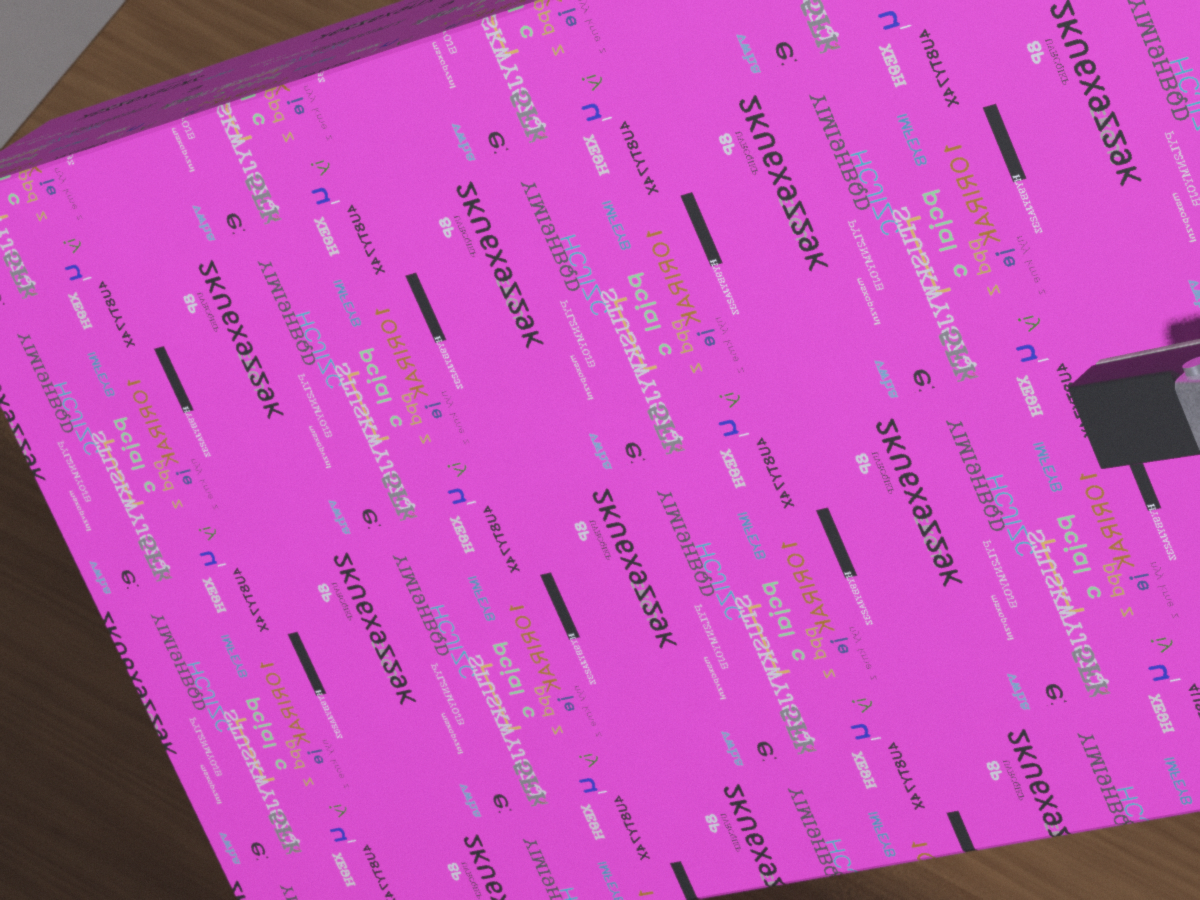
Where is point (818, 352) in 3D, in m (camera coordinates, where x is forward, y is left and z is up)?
(0.798, -0.041, 0.018)

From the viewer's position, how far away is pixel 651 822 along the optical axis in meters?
0.865

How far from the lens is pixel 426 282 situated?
0.834 m

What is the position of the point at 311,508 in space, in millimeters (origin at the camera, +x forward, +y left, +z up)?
(872, 59, -12)

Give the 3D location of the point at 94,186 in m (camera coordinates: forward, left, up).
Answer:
(0.863, 0.102, 0.053)

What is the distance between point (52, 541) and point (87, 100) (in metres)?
0.147

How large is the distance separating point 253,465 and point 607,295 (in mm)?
99

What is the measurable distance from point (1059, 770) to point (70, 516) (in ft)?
0.737

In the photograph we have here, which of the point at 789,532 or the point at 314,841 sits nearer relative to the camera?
the point at 789,532

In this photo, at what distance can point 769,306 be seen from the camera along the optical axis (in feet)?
2.622

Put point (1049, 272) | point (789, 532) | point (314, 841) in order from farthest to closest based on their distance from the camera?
point (314, 841) > point (789, 532) > point (1049, 272)

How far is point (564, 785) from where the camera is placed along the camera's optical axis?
2.860 feet

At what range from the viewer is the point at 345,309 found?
33.31 inches

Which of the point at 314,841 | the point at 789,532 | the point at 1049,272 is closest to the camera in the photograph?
the point at 1049,272

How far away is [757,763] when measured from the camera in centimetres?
84.6

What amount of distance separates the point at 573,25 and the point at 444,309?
71 mm

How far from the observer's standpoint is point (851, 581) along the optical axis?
0.817m

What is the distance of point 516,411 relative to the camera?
83.7 cm

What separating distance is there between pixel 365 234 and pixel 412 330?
2.1 centimetres

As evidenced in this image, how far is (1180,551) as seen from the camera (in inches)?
30.71

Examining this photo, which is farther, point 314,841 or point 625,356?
point 314,841

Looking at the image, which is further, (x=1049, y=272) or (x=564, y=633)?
(x=564, y=633)

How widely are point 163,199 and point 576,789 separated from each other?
0.480 ft
